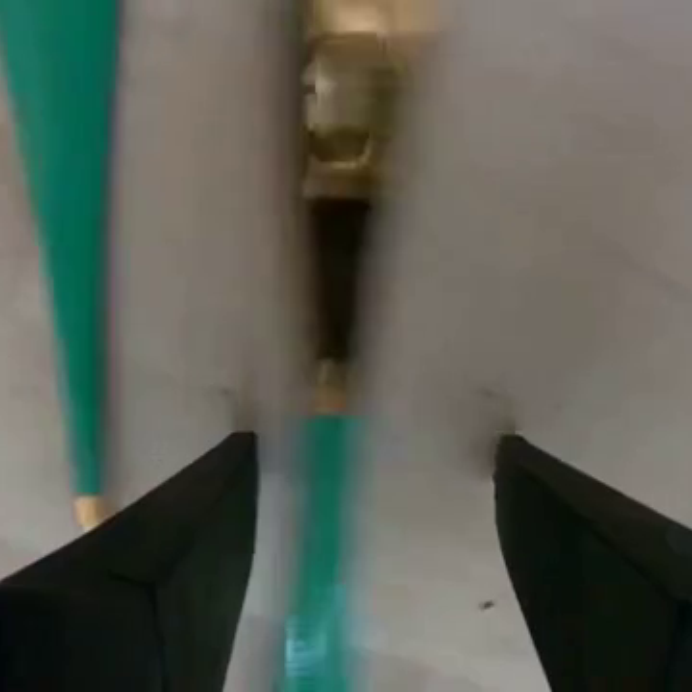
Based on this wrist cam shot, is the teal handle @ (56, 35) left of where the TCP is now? Yes
